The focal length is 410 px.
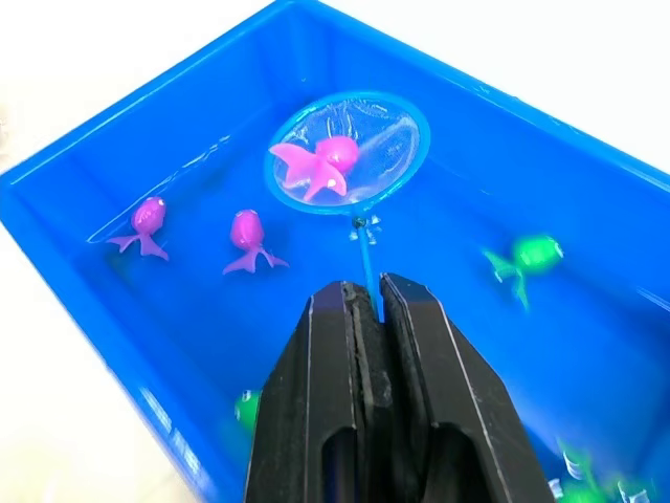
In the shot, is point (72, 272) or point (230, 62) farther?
point (230, 62)

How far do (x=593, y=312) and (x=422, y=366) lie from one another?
16.6cm

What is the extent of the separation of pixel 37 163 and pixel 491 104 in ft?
0.712

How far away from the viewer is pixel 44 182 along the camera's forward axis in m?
0.201

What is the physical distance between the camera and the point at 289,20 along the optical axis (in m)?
0.241

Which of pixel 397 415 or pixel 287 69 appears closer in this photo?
pixel 397 415

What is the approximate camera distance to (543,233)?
202 millimetres

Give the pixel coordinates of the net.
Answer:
(352,157)

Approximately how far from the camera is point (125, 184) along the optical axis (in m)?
0.230

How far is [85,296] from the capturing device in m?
0.157

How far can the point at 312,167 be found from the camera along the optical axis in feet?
0.559

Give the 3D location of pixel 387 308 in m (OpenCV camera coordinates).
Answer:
(0.010, 0.012, 0.079)

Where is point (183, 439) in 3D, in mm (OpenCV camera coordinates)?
(-46, 58, 124)

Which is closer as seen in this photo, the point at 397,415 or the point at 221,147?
the point at 397,415

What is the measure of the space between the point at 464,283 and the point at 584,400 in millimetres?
70

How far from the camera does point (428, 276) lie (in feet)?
0.678

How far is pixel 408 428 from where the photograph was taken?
0.200ft

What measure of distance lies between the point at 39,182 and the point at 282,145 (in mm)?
125
